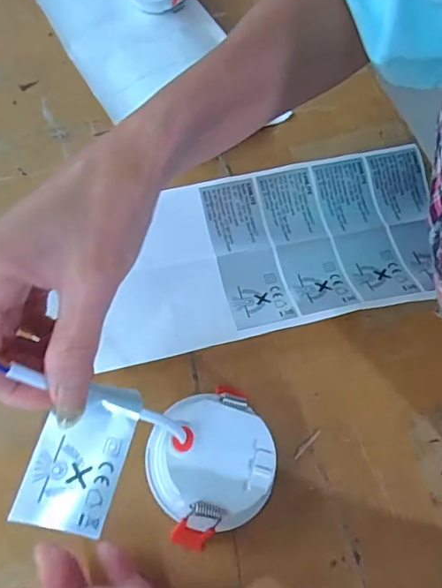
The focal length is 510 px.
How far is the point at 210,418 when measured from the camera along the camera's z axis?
0.270m

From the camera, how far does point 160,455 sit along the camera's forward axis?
10.10 inches

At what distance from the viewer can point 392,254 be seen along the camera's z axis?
358 mm

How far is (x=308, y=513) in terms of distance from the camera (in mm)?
279

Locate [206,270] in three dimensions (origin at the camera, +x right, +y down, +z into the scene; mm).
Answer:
(-10, -15, 347)

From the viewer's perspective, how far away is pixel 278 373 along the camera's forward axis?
1.035 ft

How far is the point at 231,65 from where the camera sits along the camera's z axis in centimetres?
26.3

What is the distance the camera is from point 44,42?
1.485 feet

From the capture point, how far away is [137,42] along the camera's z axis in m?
0.445

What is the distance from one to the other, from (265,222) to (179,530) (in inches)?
8.33

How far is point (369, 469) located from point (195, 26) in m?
0.396

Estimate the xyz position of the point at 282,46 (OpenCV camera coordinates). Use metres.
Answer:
(0.033, -0.133, 0.278)

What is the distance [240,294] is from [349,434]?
0.112 metres

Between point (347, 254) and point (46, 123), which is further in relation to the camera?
point (46, 123)

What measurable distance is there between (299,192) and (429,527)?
232mm

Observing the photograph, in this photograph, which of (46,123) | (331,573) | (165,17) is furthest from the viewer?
(165,17)

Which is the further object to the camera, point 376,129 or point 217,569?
point 376,129

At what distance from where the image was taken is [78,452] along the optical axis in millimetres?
217

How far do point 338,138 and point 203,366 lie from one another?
0.728 ft

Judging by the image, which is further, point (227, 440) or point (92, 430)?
point (227, 440)

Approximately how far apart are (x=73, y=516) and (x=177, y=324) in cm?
14.0

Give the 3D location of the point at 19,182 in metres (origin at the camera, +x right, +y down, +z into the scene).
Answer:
(-0.150, -0.083, 0.378)

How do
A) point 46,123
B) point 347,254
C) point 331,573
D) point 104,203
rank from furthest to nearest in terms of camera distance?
point 46,123 → point 347,254 → point 331,573 → point 104,203
